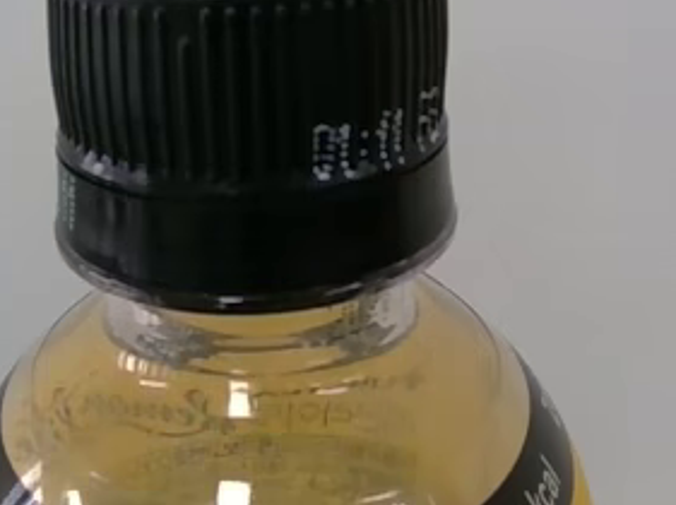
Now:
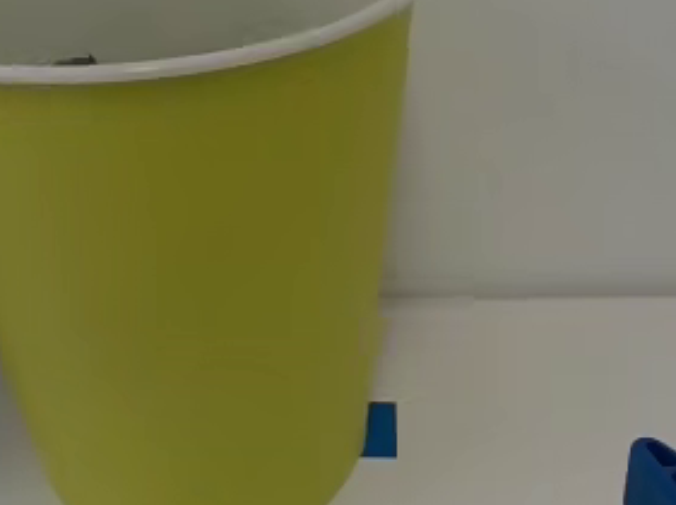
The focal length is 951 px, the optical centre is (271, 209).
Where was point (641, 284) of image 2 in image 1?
out of view
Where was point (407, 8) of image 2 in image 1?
out of view
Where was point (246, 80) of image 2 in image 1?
out of view
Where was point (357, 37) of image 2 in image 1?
out of view
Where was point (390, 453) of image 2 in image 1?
out of view
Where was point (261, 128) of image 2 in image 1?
out of view
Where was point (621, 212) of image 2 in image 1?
out of view
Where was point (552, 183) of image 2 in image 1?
out of view
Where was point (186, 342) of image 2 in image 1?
out of view
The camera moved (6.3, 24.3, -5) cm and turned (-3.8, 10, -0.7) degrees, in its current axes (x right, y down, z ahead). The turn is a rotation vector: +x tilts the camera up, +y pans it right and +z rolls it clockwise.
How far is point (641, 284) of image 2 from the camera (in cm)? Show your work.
In image 1: out of view, so can't triangulate
Depth by eye ~ 54.1 cm
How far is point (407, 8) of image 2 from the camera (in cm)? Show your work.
In image 1: out of view, so can't triangulate
Depth by eye ~ 31.1 cm
